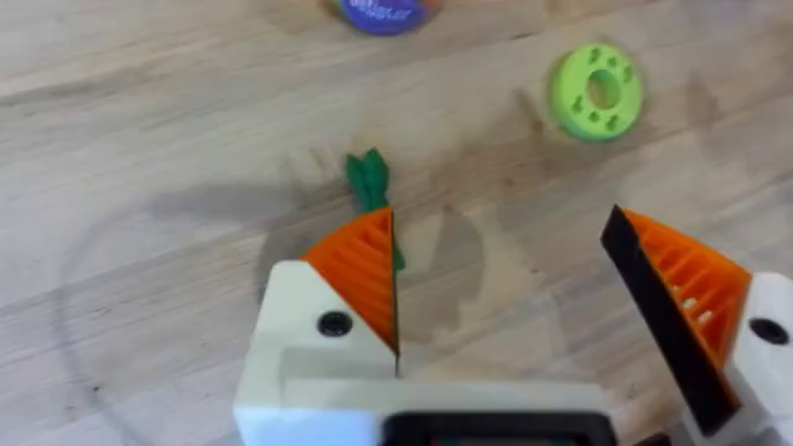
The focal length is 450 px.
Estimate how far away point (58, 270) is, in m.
0.316
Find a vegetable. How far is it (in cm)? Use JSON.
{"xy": [368, 180], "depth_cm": 37.6}
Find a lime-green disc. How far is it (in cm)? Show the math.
Position in the image: (595, 89)
Opposite edges: (596, 43), (596, 139)
Size in pixels = 139 - 43 = 96 px
True size ≈ 9.5 cm
Depth = focal length × true size / size in pixels = 450 × 9.5 / 96 = 44.5 cm
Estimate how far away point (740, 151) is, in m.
0.517
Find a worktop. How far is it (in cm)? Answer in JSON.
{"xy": [150, 186], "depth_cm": 34.1}
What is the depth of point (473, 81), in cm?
43.5
